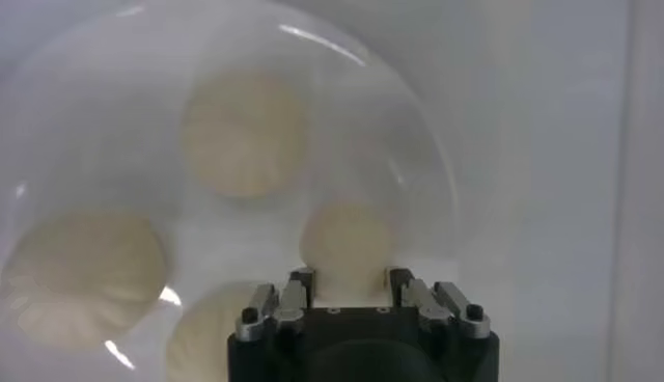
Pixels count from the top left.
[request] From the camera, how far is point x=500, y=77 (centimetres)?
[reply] Close to 27.1cm.
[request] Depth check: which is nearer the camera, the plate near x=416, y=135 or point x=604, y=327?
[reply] The plate near x=416, y=135 is nearer.
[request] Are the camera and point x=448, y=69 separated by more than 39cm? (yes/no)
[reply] no
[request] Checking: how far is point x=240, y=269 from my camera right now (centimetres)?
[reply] It's roughly 25.5cm from the lens.
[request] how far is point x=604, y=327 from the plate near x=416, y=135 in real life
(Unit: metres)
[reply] I get 0.262m.
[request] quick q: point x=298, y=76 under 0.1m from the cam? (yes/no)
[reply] no
